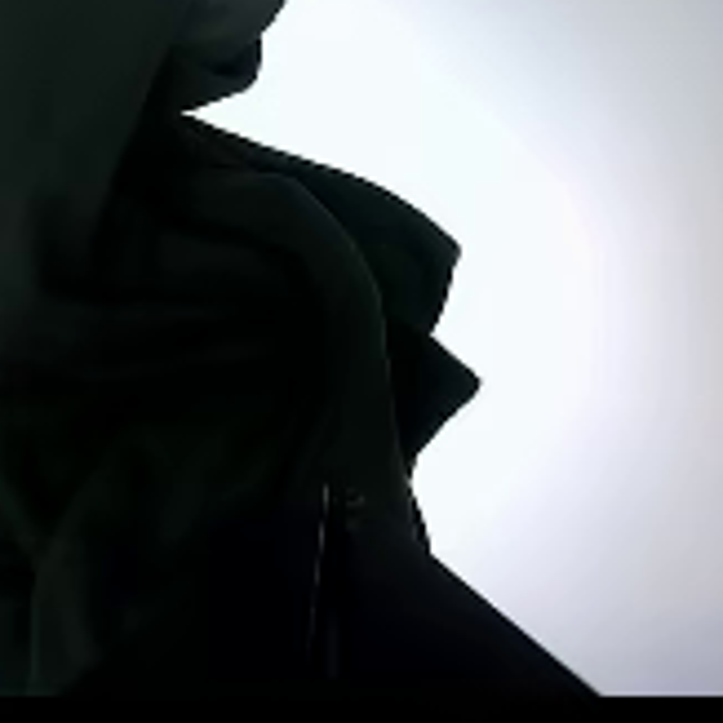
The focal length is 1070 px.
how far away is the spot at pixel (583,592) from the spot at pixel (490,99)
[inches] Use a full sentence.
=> Measured in 3D, the distance from the spot at pixel (490,99) to the spot at pixel (583,592) is 7.8 in.
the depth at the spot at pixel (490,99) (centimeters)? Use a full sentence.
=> The camera is separated from the spot at pixel (490,99) by 40.5 cm.
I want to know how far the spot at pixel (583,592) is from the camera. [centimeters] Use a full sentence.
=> The spot at pixel (583,592) is at a depth of 43.2 cm.
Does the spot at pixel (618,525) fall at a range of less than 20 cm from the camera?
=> no
